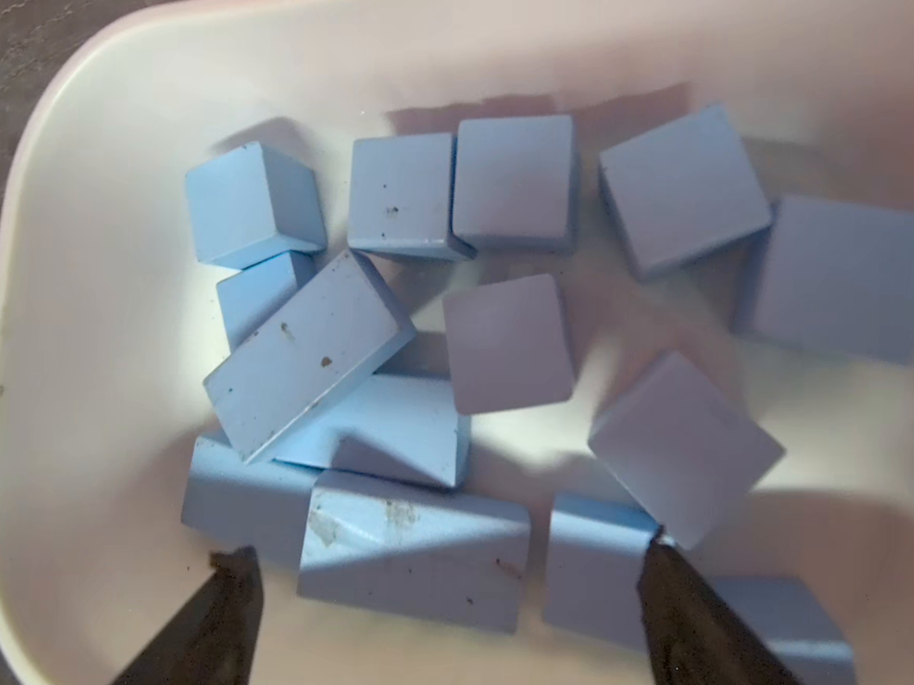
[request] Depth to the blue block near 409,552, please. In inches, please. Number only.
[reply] 5.6
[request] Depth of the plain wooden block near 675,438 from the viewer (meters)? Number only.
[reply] 0.119
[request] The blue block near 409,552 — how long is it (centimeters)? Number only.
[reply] 6.0
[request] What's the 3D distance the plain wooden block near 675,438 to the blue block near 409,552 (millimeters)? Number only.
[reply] 75
